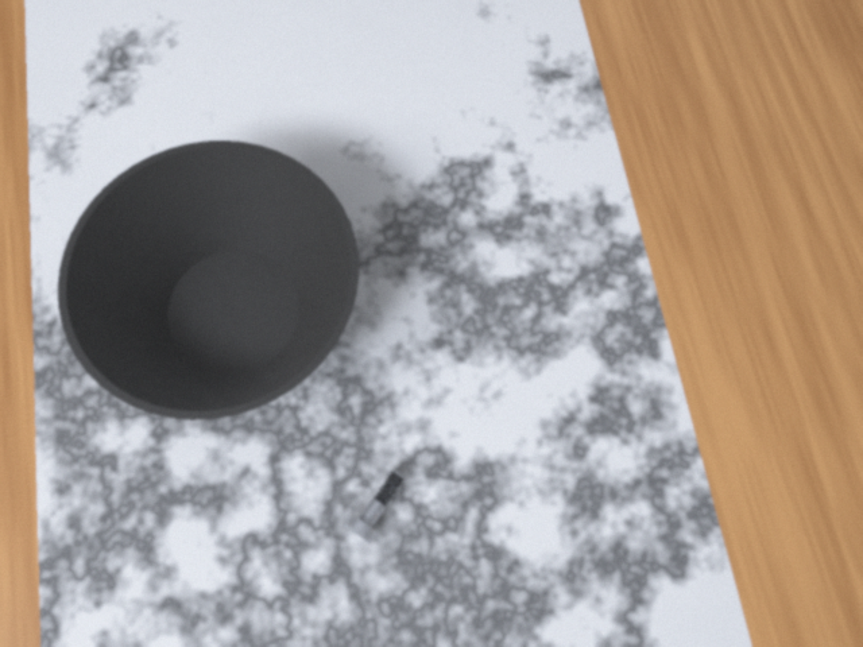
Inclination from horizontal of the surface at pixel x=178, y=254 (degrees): 58
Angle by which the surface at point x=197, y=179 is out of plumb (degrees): 31
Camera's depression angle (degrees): 71
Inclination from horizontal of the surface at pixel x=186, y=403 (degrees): 60
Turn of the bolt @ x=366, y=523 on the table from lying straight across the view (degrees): 56
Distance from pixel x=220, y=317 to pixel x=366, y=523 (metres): 0.093
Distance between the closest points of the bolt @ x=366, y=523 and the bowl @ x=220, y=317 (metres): 0.047
